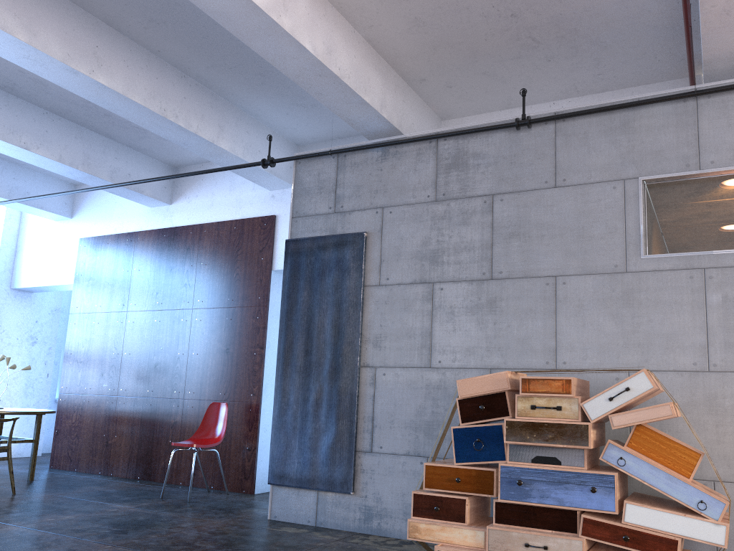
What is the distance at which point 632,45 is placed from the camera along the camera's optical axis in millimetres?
5142

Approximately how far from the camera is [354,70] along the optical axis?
504cm

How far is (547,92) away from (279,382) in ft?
12.0

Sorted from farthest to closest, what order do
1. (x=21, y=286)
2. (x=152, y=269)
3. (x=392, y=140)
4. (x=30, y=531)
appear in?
1. (x=21, y=286)
2. (x=152, y=269)
3. (x=392, y=140)
4. (x=30, y=531)

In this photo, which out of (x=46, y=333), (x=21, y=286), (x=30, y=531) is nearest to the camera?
(x=30, y=531)

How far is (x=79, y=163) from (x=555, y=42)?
526 centimetres

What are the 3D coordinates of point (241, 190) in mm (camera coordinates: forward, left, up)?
(7775, 1864, 1210)

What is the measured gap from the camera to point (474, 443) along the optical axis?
412 cm

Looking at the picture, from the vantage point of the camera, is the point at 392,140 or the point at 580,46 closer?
the point at 580,46

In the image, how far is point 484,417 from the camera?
13.5 feet

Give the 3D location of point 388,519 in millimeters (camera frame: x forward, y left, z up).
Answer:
(5031, 39, -1825)

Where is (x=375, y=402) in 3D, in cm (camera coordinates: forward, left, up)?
(527, 16, -94)

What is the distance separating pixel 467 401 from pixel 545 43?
2998 mm

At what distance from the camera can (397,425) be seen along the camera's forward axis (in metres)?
5.14

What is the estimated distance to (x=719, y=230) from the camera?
441 centimetres

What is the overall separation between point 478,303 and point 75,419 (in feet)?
20.1

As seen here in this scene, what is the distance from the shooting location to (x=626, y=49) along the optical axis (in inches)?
205

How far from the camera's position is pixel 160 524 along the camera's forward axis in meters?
5.12

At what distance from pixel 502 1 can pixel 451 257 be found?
195 cm

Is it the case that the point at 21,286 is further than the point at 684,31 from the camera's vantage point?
Yes

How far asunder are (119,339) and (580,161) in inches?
247

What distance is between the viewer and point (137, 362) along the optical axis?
26.3ft

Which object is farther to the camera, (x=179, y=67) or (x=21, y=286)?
(x=21, y=286)
